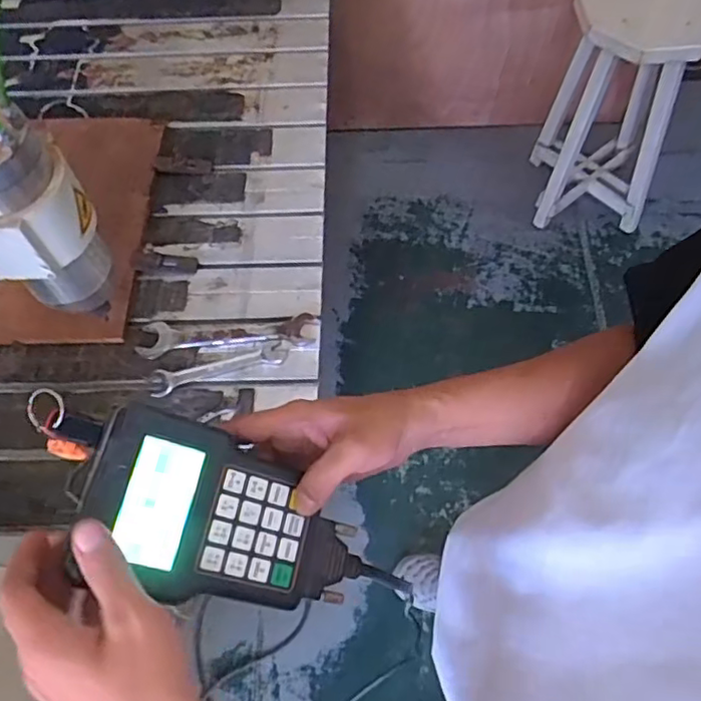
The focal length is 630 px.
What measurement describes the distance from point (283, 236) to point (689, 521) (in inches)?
32.06

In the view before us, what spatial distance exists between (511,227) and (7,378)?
147.3cm

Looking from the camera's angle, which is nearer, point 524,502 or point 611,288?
point 524,502

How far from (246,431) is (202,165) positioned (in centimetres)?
74.8

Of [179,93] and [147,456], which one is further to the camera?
[179,93]

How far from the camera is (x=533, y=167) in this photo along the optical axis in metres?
2.042

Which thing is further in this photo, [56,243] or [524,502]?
[56,243]

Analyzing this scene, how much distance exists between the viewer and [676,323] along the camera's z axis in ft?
1.129

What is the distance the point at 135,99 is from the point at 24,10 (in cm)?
37.9

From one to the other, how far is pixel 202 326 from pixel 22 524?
34.4cm

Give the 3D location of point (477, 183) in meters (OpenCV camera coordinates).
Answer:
(0.413, -0.542, 2.038)

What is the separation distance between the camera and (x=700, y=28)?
4.521 feet

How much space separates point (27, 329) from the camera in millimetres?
921

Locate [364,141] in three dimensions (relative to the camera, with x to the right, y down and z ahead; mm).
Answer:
(47, -683, 2066)

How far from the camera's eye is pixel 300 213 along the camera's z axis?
1.028 metres

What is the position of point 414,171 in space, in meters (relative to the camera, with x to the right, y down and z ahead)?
(0.209, -0.579, 2.044)

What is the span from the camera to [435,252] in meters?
1.901

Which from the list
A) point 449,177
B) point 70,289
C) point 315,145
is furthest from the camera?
point 449,177

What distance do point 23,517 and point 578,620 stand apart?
0.712 metres

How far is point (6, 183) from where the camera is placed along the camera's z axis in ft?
1.946

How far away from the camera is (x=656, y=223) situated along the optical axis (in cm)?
195.7

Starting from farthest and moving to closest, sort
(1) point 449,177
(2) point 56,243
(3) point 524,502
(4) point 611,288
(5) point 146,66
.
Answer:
(1) point 449,177, (4) point 611,288, (5) point 146,66, (2) point 56,243, (3) point 524,502

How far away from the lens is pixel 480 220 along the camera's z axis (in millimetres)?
1947
